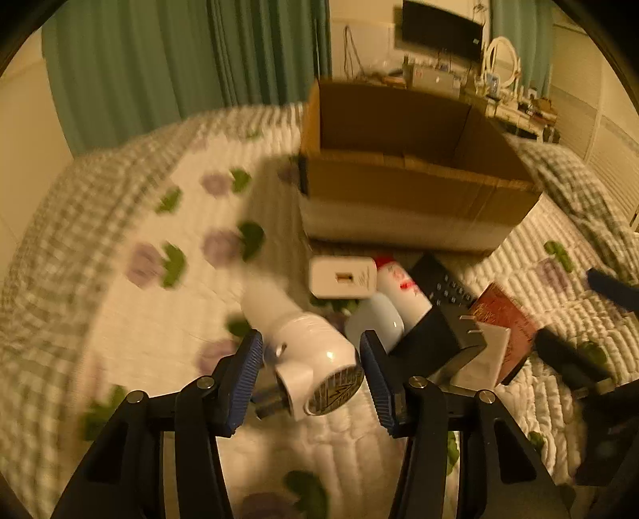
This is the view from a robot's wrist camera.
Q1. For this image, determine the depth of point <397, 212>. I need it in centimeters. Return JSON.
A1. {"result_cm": 18.5}

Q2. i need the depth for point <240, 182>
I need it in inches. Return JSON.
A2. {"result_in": 11.4}

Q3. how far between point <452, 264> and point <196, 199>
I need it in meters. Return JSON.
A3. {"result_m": 0.299}

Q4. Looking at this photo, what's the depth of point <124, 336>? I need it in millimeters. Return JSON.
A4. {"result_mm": 143}

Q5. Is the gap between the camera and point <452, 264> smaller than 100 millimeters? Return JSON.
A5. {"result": false}

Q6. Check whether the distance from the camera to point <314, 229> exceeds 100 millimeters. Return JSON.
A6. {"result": true}

